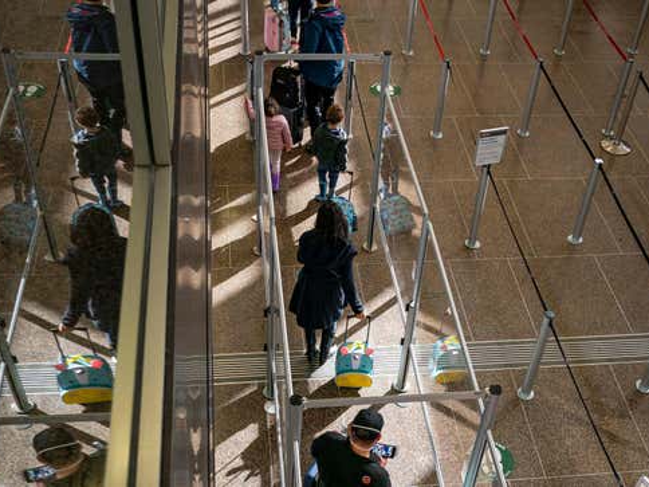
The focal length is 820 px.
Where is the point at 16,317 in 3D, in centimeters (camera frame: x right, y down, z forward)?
(-50, 12, 135)

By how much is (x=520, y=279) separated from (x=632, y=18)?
5550 mm

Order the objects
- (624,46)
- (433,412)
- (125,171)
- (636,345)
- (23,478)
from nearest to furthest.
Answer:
1. (23,478)
2. (125,171)
3. (433,412)
4. (636,345)
5. (624,46)

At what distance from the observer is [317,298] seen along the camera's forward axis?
5489mm

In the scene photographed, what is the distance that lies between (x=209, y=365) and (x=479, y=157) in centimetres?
283

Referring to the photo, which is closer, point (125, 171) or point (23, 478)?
point (23, 478)

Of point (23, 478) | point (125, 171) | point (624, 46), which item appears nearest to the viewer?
point (23, 478)

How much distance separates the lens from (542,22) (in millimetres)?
10315

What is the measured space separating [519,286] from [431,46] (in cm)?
401

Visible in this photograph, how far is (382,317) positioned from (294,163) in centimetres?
217

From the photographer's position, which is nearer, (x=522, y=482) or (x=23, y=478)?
(x=23, y=478)

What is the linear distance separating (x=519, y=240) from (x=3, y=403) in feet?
20.5

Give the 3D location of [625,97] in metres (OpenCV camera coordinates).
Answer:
(3.37, -1.64, 9.05)

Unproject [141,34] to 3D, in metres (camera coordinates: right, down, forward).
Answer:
(-0.51, -0.58, 2.28)

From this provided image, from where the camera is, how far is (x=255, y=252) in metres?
6.74

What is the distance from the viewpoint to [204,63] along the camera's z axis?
687 centimetres

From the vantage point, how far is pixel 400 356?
588cm

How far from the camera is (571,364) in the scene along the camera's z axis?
608 cm

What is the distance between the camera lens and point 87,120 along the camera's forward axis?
2.14 m

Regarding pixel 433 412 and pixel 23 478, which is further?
pixel 433 412

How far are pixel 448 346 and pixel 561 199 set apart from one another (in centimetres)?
353

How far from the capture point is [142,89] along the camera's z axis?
2.36 meters

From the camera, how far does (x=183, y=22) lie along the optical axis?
3.80 metres
